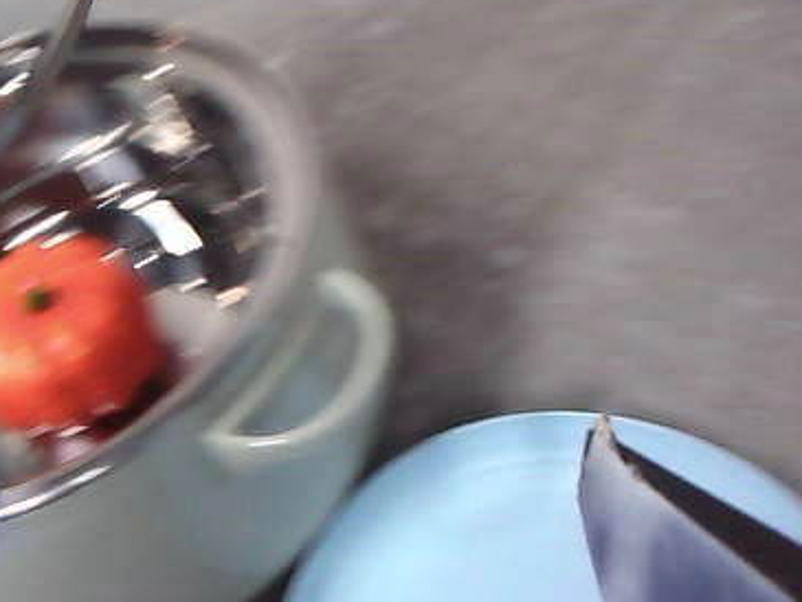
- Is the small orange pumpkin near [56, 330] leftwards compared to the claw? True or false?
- True.
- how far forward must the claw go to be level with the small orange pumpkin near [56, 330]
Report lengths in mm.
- About 215 millimeters.
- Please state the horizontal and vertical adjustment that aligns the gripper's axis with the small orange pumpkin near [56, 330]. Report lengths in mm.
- 85 millimeters left, 81 millimeters down.
